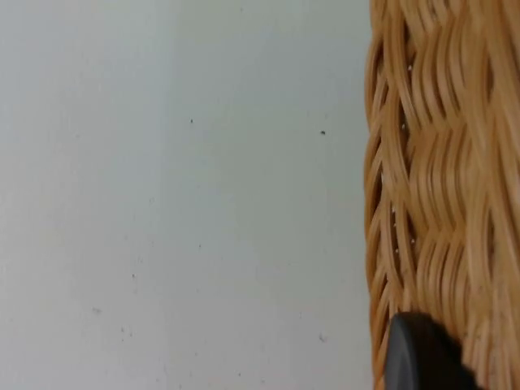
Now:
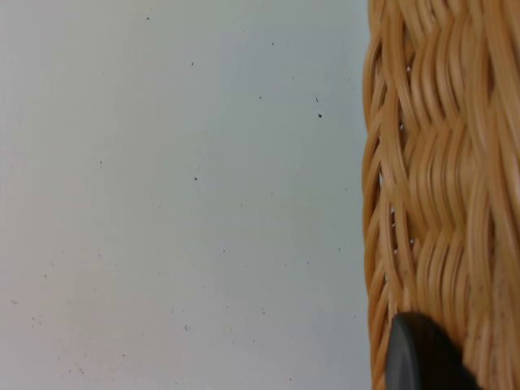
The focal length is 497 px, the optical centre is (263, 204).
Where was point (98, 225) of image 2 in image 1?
[197, 204]
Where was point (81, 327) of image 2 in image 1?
[184, 339]
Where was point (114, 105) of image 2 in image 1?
[206, 36]
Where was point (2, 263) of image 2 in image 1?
[80, 260]
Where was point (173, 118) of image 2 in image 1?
[288, 46]
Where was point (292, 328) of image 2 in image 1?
hidden
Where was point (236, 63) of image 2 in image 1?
out of view
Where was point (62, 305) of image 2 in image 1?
[158, 312]
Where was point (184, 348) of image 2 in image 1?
[322, 367]
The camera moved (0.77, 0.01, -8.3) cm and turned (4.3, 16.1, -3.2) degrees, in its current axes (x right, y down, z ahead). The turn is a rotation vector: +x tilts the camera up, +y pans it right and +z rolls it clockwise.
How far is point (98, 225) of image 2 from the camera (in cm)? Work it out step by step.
Same point in image 1: (197, 204)
Lens distortion: small
Corrected for the turn = (197, 204) rotated by (-4.3, -16.1, 3.2) degrees = (44, 235)
Parallax in x = 44 - 98 = -54 px
Pixels from centre = 44 - 263 = -219 px
Depth = (focal length · move right - pixels from centre · move ahead) / parallax = (497 · 0.77 - (-219) · (-8.3)) / (-54) = (382.69 - 1817.7) / (-54) = -1435.01 / (-54) = 26.6 cm
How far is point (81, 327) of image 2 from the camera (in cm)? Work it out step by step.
Same point in image 1: (184, 339)
Lens distortion: small
Corrected for the turn = (184, 339) rotated by (-4.3, -16.1, 3.2) degrees = (16, 386)
Parallax in x = 16 - 81 = -65 px
Pixels from centre = 16 - 263 = -247 px
Depth = (focal length · move right - pixels from centre · move ahead) / parallax = (497 · 0.77 - (-247) · (-8.3)) / (-65) = (382.69 - 2050.1) / (-65) = -1667.41 / (-65) = 25.7 cm
